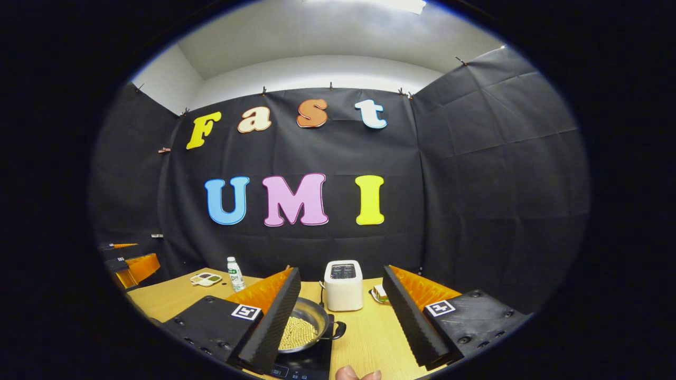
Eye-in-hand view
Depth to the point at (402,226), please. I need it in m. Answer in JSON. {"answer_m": 0.985}
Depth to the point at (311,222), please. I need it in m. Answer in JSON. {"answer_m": 0.952}
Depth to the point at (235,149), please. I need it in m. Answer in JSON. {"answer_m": 0.966}
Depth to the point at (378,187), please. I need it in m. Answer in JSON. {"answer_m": 1.008}
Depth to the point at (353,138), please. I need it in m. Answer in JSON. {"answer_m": 1.054}
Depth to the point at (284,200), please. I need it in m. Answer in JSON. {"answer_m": 0.959}
